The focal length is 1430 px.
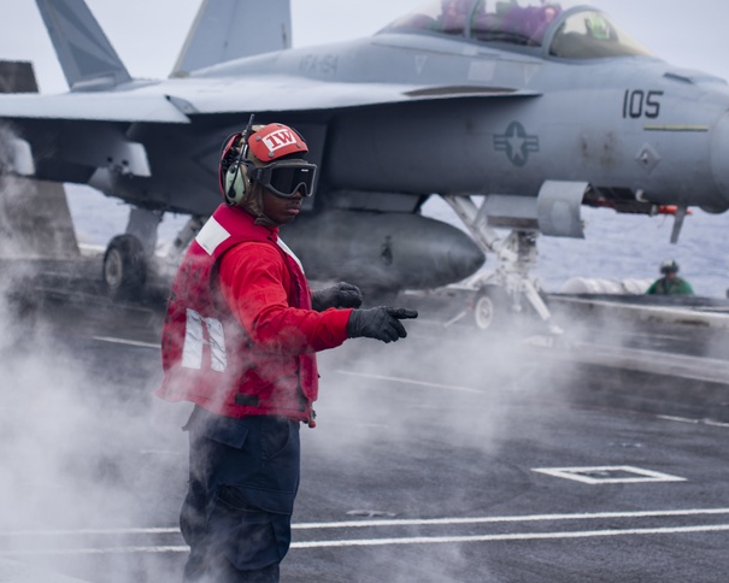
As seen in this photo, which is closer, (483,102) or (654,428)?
(654,428)

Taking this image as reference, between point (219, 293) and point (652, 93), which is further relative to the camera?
point (652, 93)

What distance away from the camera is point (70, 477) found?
9.76 metres

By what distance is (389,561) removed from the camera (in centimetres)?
796

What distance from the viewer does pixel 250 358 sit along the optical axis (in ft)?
16.4

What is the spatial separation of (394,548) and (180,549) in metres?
1.28

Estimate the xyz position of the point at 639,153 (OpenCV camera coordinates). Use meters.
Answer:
(3.37, -1.69, 17.70)

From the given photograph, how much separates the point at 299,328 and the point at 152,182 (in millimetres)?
18625

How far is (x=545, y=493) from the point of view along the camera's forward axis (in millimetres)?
10311

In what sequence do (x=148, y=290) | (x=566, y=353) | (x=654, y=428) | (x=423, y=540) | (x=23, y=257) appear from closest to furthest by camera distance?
(x=423, y=540), (x=654, y=428), (x=566, y=353), (x=148, y=290), (x=23, y=257)

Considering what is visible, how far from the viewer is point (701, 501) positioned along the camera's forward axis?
10.4m

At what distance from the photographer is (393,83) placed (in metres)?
20.6

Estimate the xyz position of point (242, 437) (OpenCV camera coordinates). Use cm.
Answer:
(-42, 51, 496)

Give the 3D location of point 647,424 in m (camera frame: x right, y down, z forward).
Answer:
(2.80, 1.31, 14.09)

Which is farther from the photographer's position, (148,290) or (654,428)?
(148,290)

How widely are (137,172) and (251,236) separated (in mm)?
16355

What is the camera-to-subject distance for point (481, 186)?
777 inches

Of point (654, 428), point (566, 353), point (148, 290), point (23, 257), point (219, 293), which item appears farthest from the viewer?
point (23, 257)

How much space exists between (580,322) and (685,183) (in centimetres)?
813

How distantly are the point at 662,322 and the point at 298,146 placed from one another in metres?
21.9

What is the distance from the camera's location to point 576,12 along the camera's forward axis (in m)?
19.1

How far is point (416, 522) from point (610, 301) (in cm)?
2023

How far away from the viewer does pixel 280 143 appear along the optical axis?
502cm
